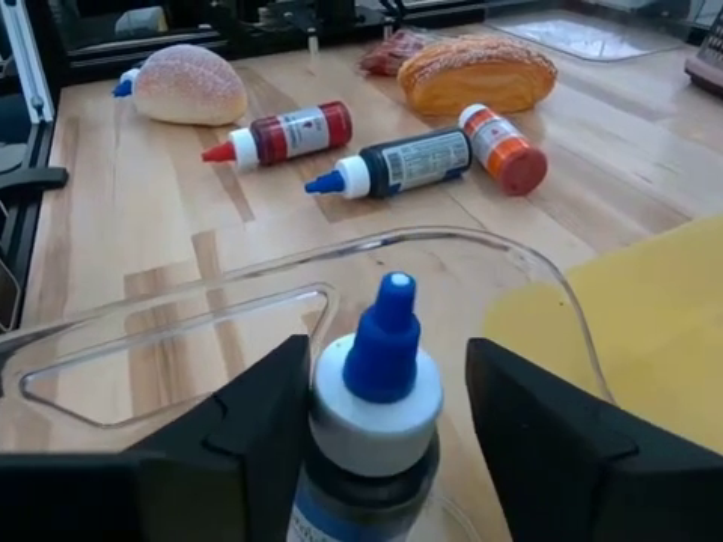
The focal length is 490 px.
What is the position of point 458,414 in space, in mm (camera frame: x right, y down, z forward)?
(41, 61, 207)

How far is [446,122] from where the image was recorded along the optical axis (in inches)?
17.55

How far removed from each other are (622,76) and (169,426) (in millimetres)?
597

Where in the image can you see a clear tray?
[238, 274]

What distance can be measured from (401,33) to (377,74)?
116mm

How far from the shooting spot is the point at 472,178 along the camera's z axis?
36.5 centimetres

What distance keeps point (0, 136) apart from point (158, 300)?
58.39 inches

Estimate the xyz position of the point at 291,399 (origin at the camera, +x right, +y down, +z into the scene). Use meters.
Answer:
(-0.012, 0.022, 0.083)

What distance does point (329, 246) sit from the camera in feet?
0.994

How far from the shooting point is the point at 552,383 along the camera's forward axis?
82 millimetres

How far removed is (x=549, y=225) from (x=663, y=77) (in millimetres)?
333

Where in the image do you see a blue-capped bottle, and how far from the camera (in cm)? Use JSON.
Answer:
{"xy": [380, 407], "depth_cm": 9.0}

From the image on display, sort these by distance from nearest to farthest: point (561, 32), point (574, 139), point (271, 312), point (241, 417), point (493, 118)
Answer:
point (241, 417) → point (271, 312) → point (493, 118) → point (574, 139) → point (561, 32)

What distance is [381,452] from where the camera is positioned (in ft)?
0.292

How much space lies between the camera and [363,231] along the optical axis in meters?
0.314

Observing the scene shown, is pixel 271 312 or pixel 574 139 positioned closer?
pixel 271 312

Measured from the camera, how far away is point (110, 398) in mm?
216

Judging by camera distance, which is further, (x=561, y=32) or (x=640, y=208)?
(x=561, y=32)

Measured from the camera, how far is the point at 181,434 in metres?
0.062
